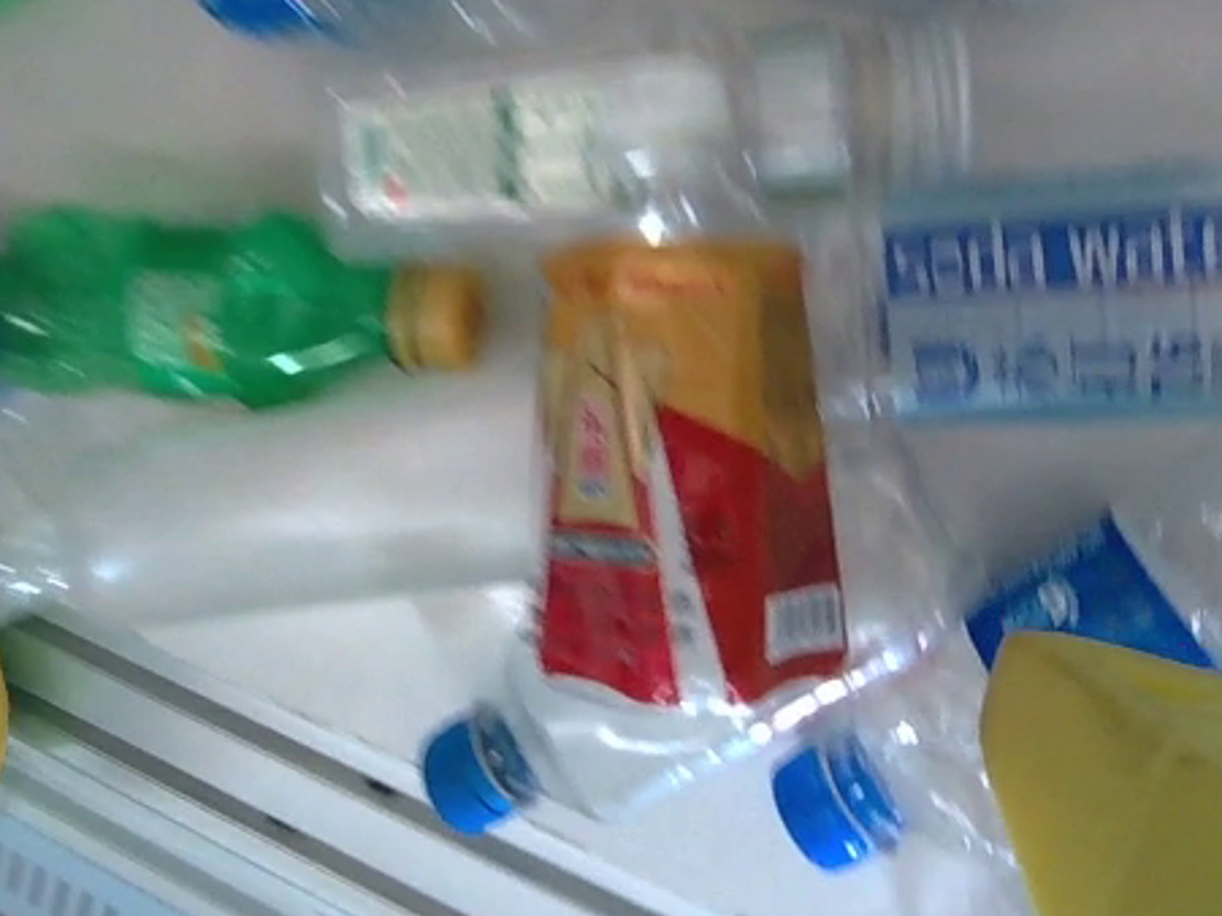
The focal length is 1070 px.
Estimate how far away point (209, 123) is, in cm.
36.1
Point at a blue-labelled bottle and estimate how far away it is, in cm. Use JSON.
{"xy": [1079, 315], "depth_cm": 22.7}
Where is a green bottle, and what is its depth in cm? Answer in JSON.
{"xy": [188, 302], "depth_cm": 29.8}
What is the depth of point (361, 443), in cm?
34.7
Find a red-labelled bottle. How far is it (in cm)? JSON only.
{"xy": [689, 464], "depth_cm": 20.4}
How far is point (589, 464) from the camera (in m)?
0.212
